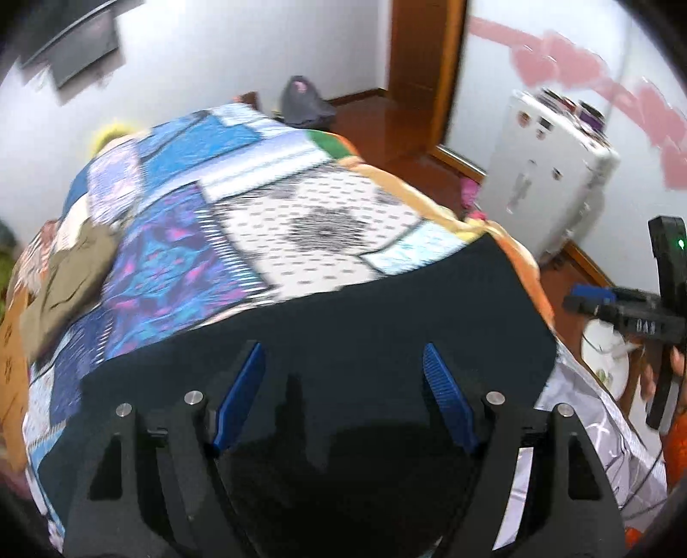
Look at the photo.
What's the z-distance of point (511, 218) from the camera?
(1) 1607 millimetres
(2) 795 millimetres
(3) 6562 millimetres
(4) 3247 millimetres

2

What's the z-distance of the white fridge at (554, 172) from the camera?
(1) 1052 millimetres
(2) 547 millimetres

2

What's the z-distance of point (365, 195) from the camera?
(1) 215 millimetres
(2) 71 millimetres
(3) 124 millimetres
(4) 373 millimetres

4

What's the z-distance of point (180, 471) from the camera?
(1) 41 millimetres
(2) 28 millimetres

1

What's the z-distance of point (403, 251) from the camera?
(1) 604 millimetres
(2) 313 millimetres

2

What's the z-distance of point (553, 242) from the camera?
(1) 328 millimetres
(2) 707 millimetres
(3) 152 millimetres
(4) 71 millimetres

2

